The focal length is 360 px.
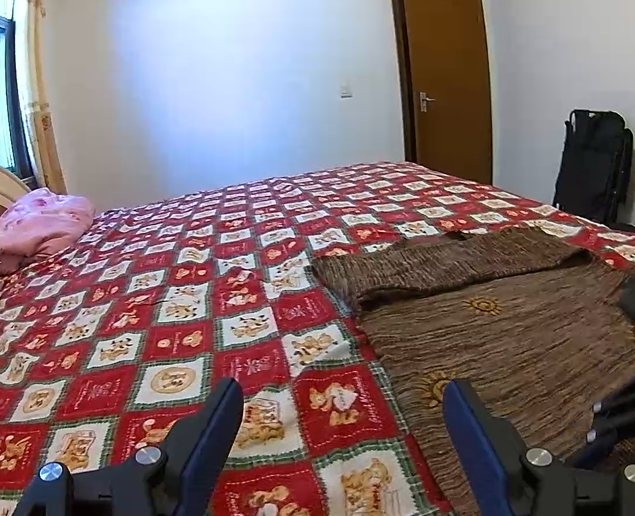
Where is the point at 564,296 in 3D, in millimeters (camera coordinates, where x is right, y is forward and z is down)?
(339, 411, 46)

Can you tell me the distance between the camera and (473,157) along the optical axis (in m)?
2.815

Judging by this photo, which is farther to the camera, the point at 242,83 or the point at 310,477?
the point at 242,83

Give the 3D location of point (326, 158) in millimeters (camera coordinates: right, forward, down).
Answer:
(56, 2591, -730)

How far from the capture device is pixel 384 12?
2297 mm

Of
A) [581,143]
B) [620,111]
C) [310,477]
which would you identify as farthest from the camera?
[581,143]

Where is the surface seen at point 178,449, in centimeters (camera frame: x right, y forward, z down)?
(-3.5, 7.5, 4.6)

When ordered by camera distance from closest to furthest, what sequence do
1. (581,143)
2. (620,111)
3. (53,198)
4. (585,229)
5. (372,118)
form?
(585,229) → (53,198) → (620,111) → (581,143) → (372,118)

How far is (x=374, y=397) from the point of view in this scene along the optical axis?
1.036 ft

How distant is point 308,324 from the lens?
0.443 metres

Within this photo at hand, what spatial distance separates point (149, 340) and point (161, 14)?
8.193ft

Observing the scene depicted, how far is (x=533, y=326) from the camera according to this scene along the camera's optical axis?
1.217ft

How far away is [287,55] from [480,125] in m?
1.690

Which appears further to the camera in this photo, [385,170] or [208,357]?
[385,170]

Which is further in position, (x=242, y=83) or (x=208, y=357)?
(x=242, y=83)

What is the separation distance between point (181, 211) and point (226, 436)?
4.113ft

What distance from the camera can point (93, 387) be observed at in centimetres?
34.5

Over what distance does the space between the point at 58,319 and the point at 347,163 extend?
235.9 cm

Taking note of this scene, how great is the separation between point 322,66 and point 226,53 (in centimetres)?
68.8

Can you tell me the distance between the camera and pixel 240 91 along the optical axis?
7.478 feet

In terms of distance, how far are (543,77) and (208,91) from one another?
242.8 centimetres

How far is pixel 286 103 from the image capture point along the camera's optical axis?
7.844 ft

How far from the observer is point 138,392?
335 millimetres
